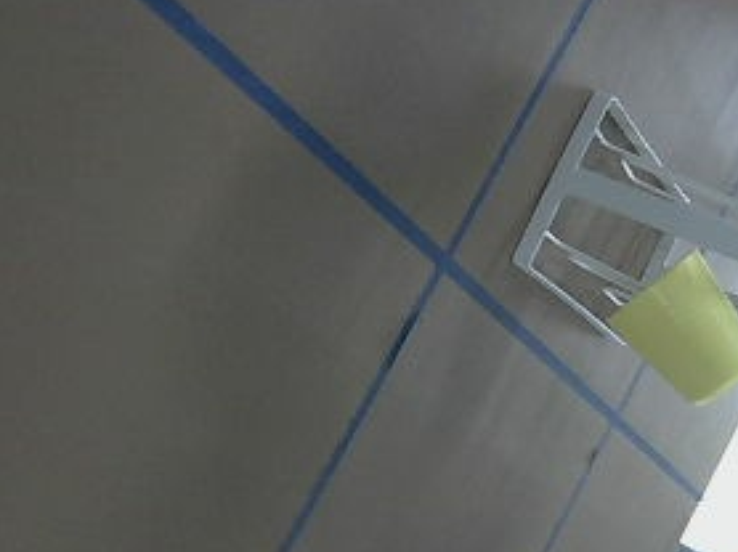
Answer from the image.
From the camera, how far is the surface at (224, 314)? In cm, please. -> 60.6
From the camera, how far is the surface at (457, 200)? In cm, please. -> 74.0
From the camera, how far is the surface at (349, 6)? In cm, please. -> 59.9
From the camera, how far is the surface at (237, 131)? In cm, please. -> 56.8
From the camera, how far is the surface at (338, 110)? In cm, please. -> 62.1
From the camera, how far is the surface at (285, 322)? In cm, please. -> 64.7
